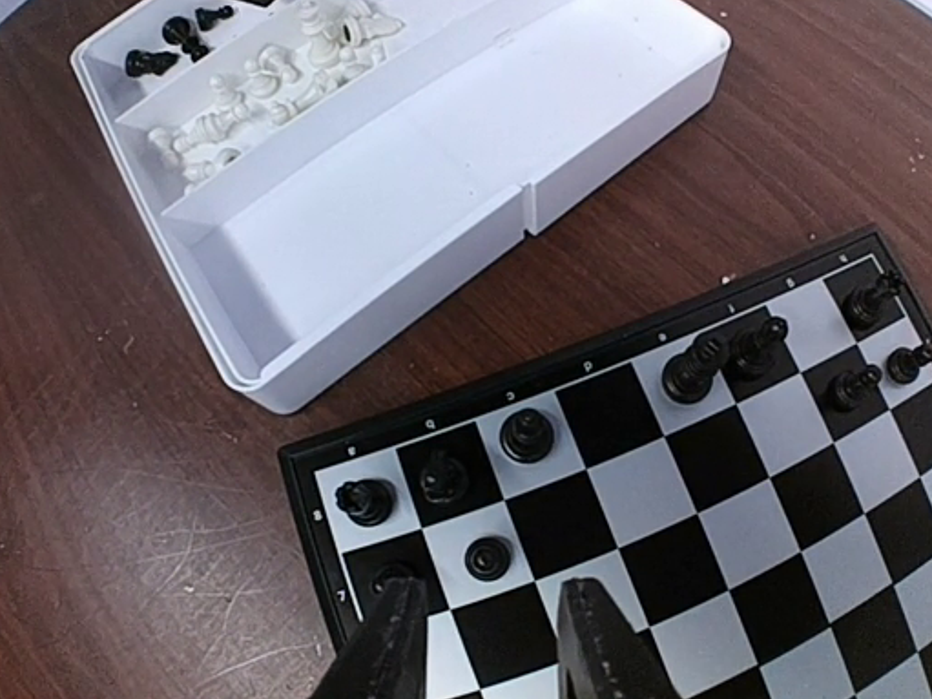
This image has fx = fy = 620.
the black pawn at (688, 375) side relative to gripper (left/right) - Right
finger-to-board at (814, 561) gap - 16.5 centimeters
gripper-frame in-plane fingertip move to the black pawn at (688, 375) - Right by 7.3 centimeters / down by 3.1 centimeters
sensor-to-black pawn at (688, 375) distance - 21.5 centimeters
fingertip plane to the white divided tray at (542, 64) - 27.2 centimeters
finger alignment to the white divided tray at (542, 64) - Right by 3.0 centimeters / up by 6.4 centimeters
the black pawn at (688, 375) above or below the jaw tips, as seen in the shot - Above
